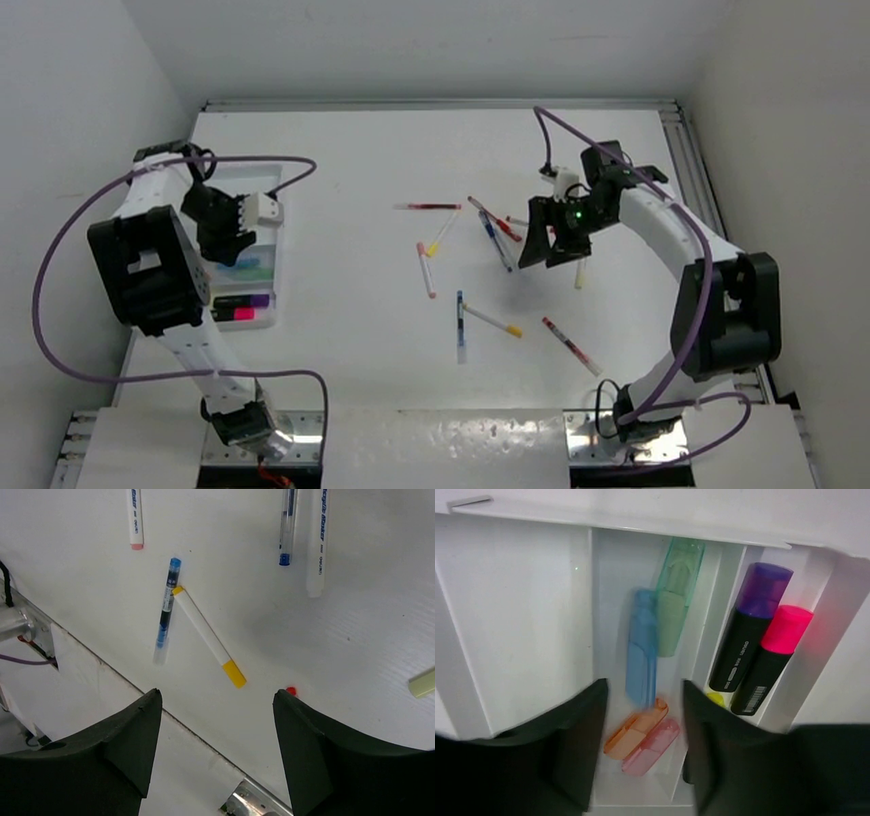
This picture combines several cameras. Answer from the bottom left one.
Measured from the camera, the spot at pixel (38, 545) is 38.5 cm away.
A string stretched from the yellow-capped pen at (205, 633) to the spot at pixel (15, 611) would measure 42.0 cm.
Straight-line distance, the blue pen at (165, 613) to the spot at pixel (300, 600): 14.9 cm.
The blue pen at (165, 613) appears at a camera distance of 29.4 cm.
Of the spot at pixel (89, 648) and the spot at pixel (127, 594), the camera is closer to the spot at pixel (127, 594).
